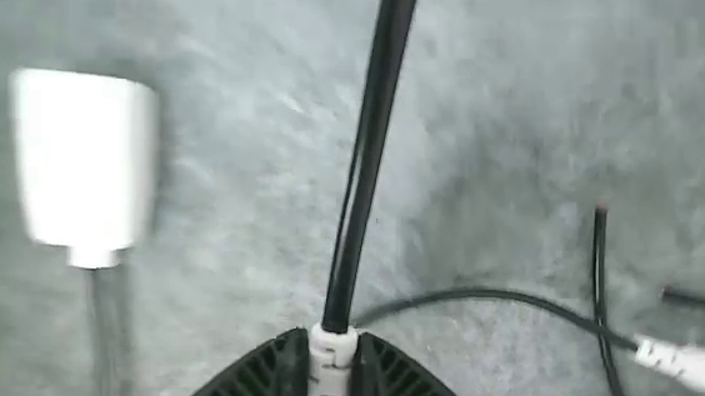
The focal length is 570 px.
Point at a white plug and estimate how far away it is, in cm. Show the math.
Location: (85, 128)
Edges: (84, 74), (84, 267)
Size in pixels = 267 - 74 = 193 px
True size ≈ 6.1 cm
Distance = focal length * true size / size in pixels = 570 * 6.1 / 193 = 18.0 cm
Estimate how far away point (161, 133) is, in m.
0.19
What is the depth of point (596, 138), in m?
0.18
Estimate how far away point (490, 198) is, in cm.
18.6
